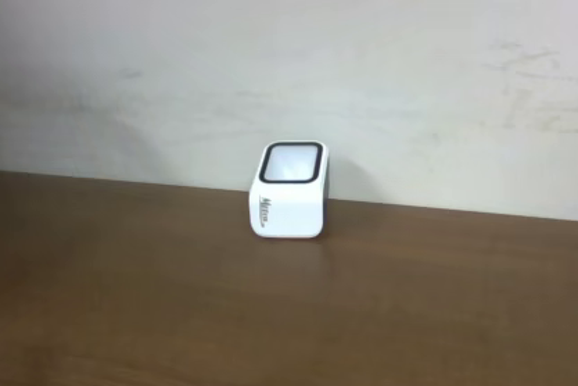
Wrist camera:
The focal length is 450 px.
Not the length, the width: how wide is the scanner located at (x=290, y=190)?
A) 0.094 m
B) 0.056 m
A
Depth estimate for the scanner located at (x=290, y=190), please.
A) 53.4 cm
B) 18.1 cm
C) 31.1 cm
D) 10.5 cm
A
